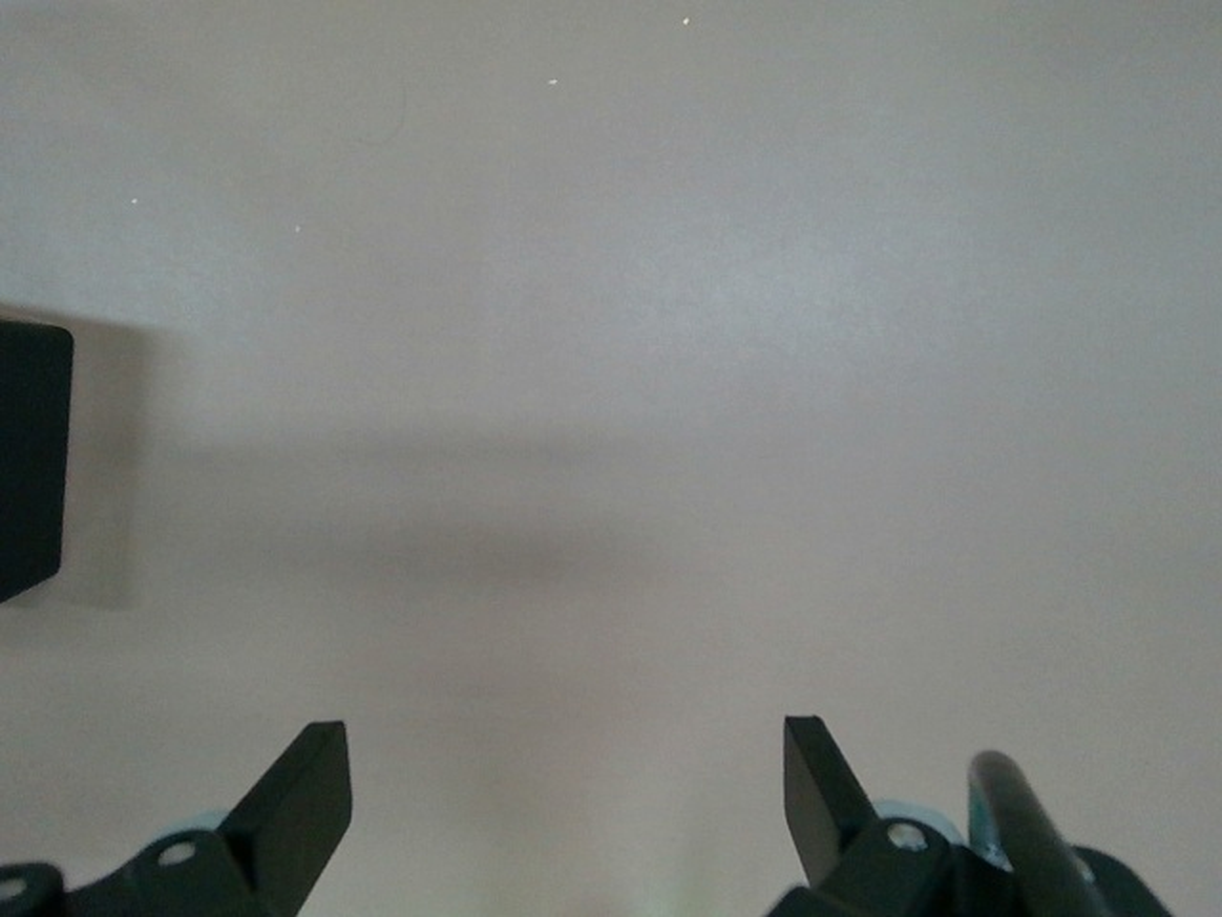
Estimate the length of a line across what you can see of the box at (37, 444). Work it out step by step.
Actual size ≈ 22.5 cm
Endpoints: (37, 323), (37, 585)
Size in pixels = 585 − 323 = 262 px
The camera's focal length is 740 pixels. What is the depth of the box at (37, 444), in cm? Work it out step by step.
Depth = focal length × actual size / size in pixels = 740 × 22.5 / 262 = 63.5 cm
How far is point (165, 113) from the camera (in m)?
0.599
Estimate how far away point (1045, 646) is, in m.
0.637
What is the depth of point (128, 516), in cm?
65.2
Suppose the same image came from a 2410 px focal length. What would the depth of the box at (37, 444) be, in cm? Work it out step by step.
Depth = focal length × actual size / size in pixels = 2410 × 22.5 / 262 = 207.0 cm
